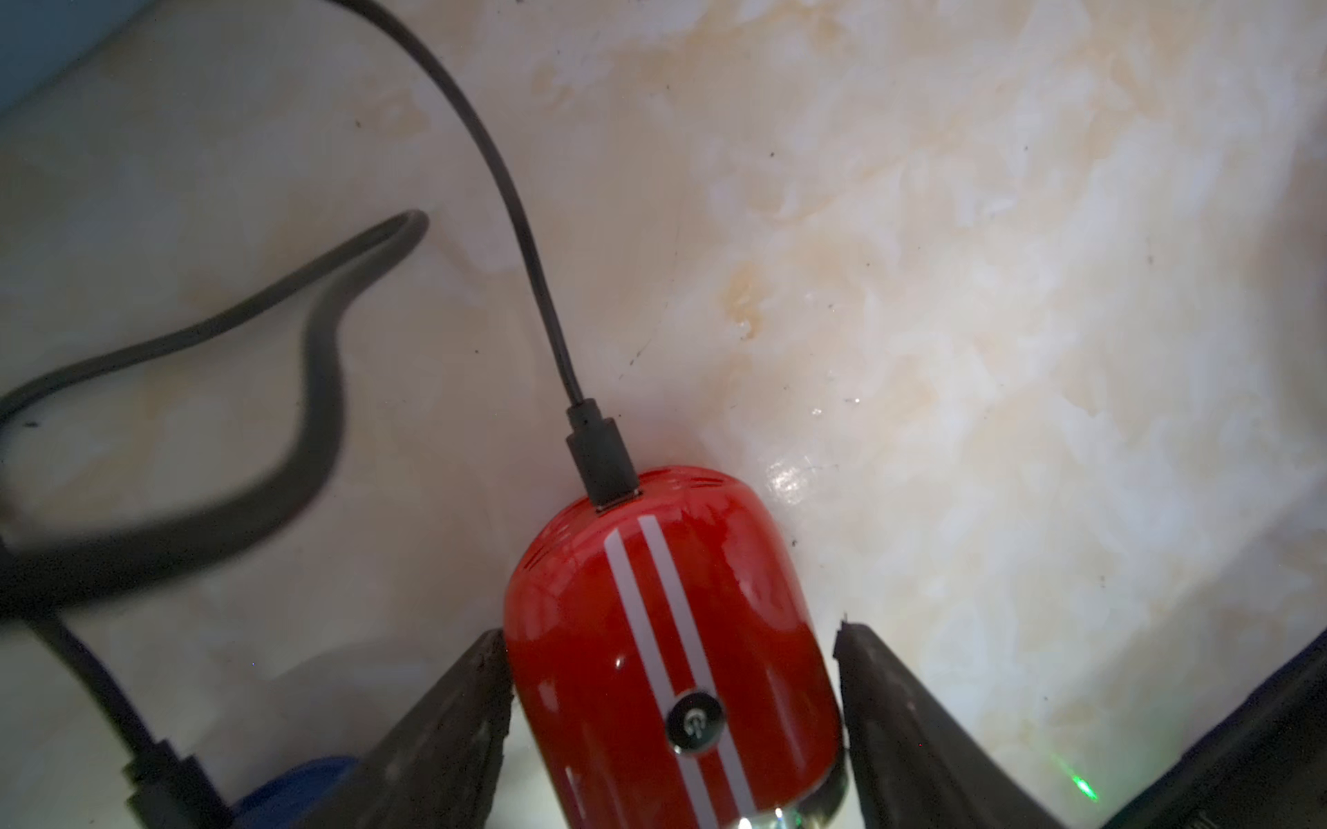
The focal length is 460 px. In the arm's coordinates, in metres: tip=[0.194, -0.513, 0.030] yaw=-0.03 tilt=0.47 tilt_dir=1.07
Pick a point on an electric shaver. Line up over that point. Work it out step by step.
Electric shaver: at (668, 647)
Spot straight below the gripper: (668, 662)
Offset right in the picture ≈ -0.005 m
Offset up in the picture ≈ 0.016 m
Picture right, in the arm's axes = (cos(yaw), sin(yaw)) = (cos(-0.03), sin(-0.03)) = (1.000, -0.030)
Picture up, in the arm's axes = (-sin(yaw), cos(yaw)) = (0.030, 1.000)
Move = offset right · picture right + offset up · picture up = -0.005 · (1.000, -0.030) + 0.016 · (0.030, 1.000) = (-0.005, 0.016) m
New position = tip + move = (0.194, -0.513) + (-0.005, 0.016) = (0.189, -0.497) m
Length of the move = √((-0.005)² + 0.016²) = 0.017 m
Lined up before the move (within 0.02 m)? 0.017 < 0.02, so yes
